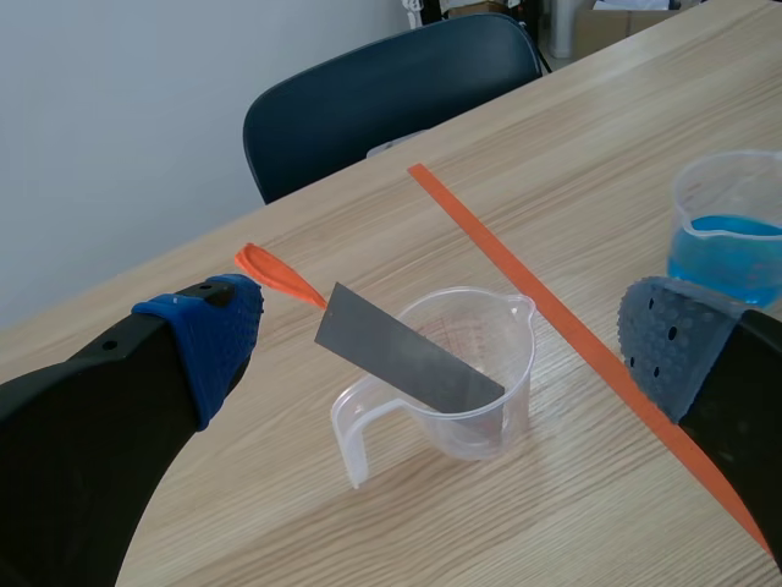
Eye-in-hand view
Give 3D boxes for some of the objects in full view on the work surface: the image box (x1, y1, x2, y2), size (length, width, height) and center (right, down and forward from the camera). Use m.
1. clear plastic measuring cup: [332, 287, 535, 488], [0.128, 0.093, 0.086], [0.033, 0.064, 0.316] m

